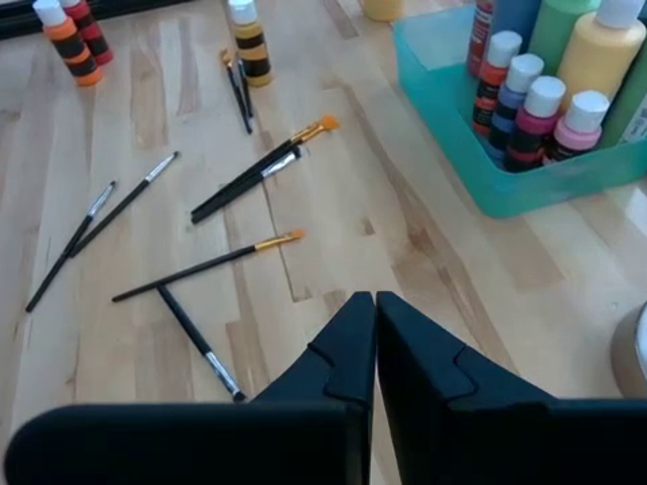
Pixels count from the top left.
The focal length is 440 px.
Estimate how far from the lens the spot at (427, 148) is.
0.448 m
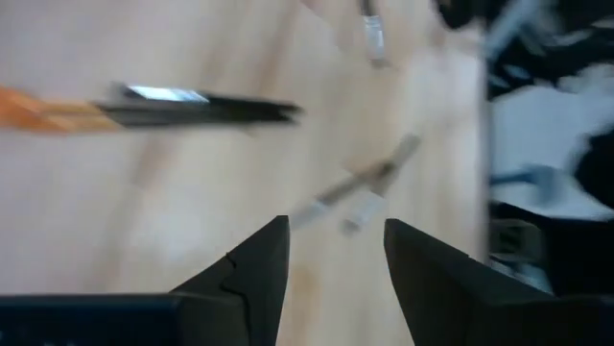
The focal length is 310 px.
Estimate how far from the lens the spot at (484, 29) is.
0.522 m
